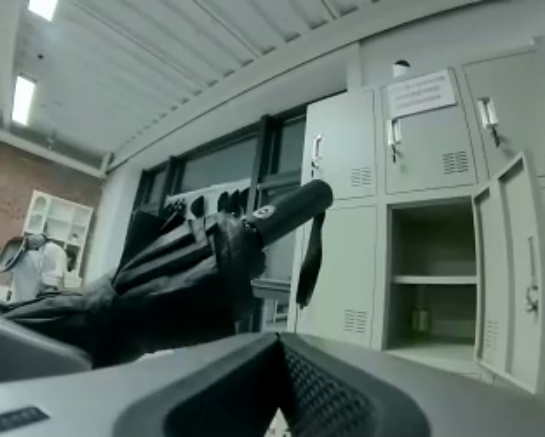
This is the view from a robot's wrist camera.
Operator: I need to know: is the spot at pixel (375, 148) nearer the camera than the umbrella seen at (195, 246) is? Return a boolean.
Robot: false
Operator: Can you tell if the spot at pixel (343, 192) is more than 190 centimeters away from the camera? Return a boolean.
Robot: false
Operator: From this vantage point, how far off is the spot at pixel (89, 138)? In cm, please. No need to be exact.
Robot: 359 centimeters, roughly.
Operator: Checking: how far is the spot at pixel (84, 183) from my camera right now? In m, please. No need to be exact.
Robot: It's roughly 3.90 meters from the lens.
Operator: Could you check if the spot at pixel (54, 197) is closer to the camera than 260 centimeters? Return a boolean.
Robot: false
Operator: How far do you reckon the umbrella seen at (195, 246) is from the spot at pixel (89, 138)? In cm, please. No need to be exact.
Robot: They're about 462 centimeters apart.
